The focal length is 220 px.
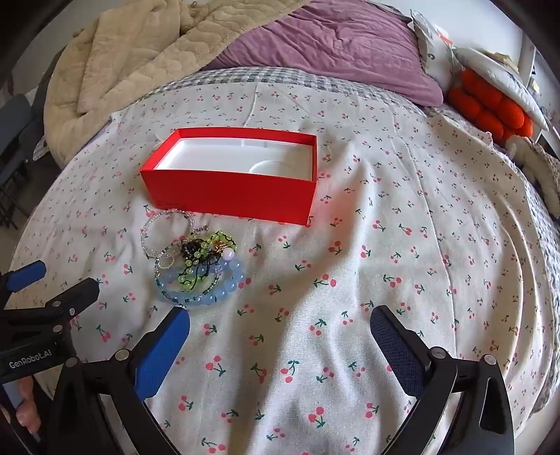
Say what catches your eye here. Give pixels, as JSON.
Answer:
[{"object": "purple quilt", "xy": [332, 52]}, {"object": "pale blue bead bracelet", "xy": [207, 283]}]

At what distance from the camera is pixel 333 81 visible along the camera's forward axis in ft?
1.33

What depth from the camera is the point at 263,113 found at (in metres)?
0.34

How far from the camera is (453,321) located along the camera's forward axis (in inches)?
6.21

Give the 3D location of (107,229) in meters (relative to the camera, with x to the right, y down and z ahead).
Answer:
(-0.207, -0.021, 0.196)

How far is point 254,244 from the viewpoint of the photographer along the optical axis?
0.20 m

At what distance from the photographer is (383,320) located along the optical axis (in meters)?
0.09

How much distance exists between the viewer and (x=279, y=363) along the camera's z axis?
5.16 inches

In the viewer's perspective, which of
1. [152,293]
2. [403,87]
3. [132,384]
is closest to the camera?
[132,384]

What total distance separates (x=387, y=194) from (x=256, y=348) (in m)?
0.23

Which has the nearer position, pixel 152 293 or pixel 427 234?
pixel 152 293

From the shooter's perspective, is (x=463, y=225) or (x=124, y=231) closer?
(x=124, y=231)

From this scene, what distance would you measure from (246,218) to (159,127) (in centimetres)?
27.6

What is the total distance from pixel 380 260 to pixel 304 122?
27.4cm

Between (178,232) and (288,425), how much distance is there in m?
0.20

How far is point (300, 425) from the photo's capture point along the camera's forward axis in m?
0.12

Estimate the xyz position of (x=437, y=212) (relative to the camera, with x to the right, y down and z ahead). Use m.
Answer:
(0.214, -0.046, 0.235)

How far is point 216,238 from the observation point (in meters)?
0.19
